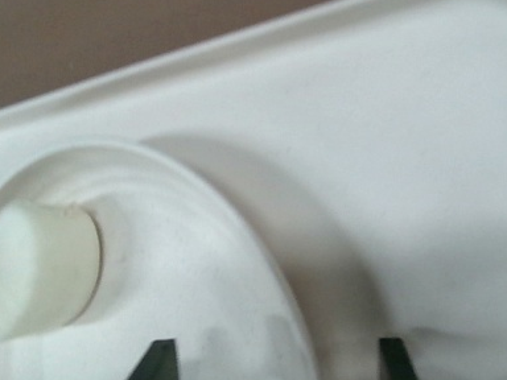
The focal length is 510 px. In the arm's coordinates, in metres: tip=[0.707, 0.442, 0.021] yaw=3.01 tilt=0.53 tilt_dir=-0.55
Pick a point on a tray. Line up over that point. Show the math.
Tray: pixel (403, 132)
Going straight down, the gripper lands at: (290, 354)
Gap right in the image ≈ 0.042 m
Gap up in the image ≈ 0.071 m
Image right, in the arm's axes = (cos(yaw), sin(yaw)) = (cos(3.01), sin(3.01)) = (-0.991, 0.131)
Image up, in the arm's axes = (-sin(yaw), cos(yaw)) = (-0.131, -0.991)
Move = gap right × image right + gap up × image up = 0.042 × (-0.991, 0.131) + 0.071 × (-0.131, -0.991) = (-0.051, -0.065) m
New position = tip + move = (0.707, 0.442) + (-0.051, -0.065) = (0.656, 0.377) m
Length of the move = √((-0.051)² + (-0.065)²) = 0.083 m
Lined up before the move (within 0.02 m)? 0.083 ≥ 0.02, so no
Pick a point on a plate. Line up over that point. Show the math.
Plate: pixel (189, 277)
Going straight down, the gripper lands at: (290, 354)
Gap right in the image ≈ -0.043 m
Gap up in the image ≈ 0.024 m
Image right, in the arm's axes = (cos(yaw), sin(yaw)) = (cos(3.01), sin(3.01)) = (-0.991, 0.131)
Image up, in the arm's axes = (-sin(yaw), cos(yaw)) = (-0.131, -0.991)
Move = gap right × image right + gap up × image up = -0.043 × (-0.991, 0.131) + 0.024 × (-0.131, -0.991) = (0.039, -0.029) m
New position = tip + move = (0.707, 0.442) + (0.039, -0.029) = (0.746, 0.413) m
Length of the move = √(0.039² + (-0.029)²) = 0.049 m
Lined up before the move (within 0.02 m)? 0.049 ≥ 0.02, so no
